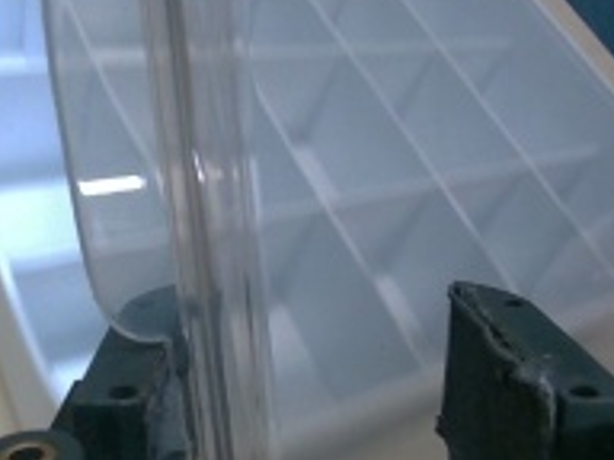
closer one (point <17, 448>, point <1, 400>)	point <17, 448>
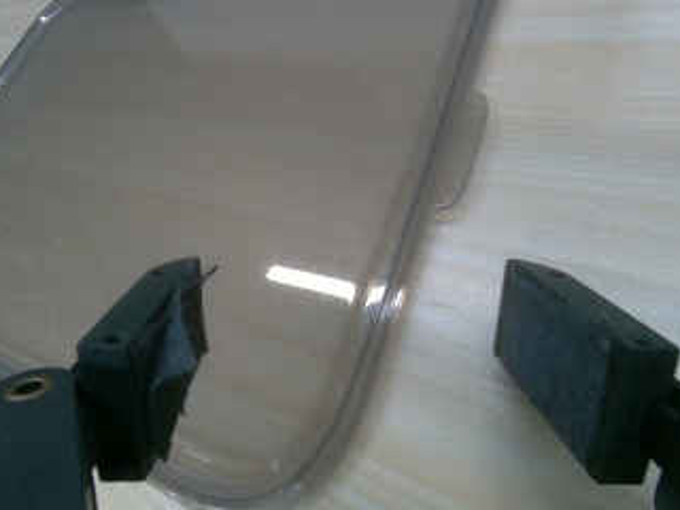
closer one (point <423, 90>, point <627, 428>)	point <627, 428>
